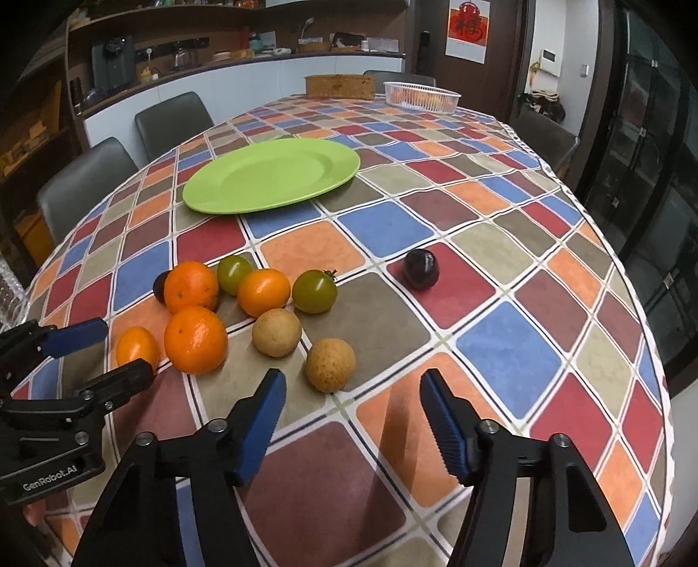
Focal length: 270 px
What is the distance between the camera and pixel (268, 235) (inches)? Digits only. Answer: 9
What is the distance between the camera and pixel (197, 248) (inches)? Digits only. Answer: 9
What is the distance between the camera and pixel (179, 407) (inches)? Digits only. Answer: 5
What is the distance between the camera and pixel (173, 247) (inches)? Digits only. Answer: 9
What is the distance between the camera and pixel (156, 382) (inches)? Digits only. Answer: 5
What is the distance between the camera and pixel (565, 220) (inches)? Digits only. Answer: 11
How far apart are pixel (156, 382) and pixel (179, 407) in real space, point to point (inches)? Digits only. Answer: 1
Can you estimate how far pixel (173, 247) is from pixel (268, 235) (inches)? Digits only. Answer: 4
